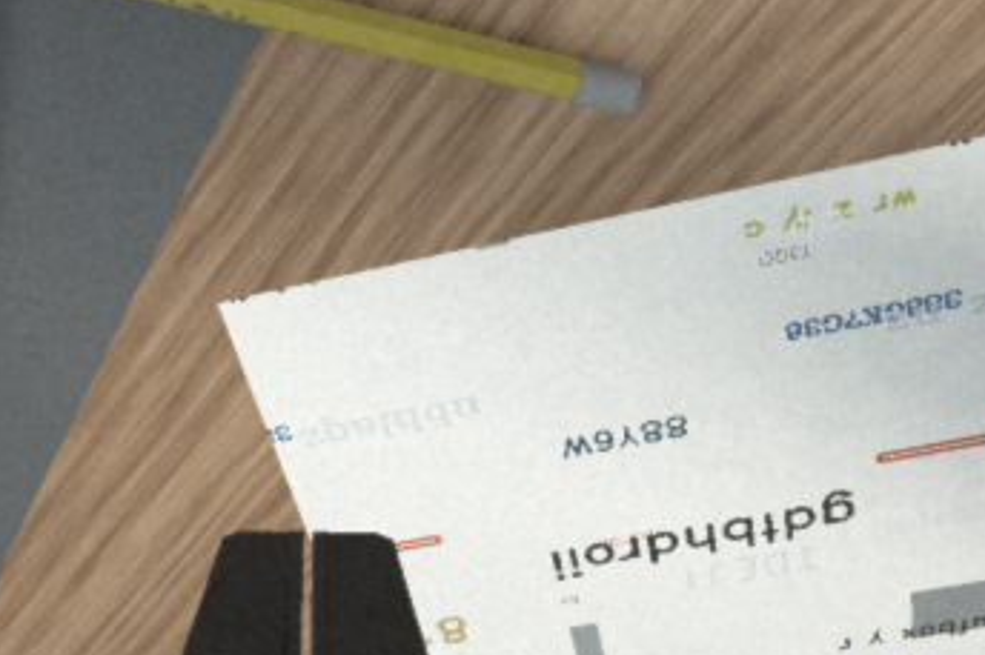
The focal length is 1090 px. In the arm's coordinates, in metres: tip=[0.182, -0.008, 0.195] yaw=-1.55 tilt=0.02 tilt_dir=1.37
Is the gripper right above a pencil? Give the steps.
Pencil: at (330, 21)
Going straight down, the gripper lands at: (330, 40)
Error right in the image ≈ 0.000 m
Error up in the image ≈ 0.005 m
Image right, in the arm's axes = (cos(yaw), sin(yaw)) = (cos(-1.55), sin(-1.55)) = (0.021, -1.000)
Image up, in the arm's axes = (-sin(yaw), cos(yaw)) = (1.000, 0.021)
Move = error right × image right + error up × image up = 0.000 × (0.021, -1.000) + 0.005 × (1.000, 0.021) = (0.005, 0.000) m
Goal = tip + move = (0.182, -0.008) + (0.005, 0.000) = (0.187, -0.008) m
Length of the move = √(0.005² + 0.000²) = 0.005 m
Lined up (within 0.02 m)? 0.005 < 0.02, so yes
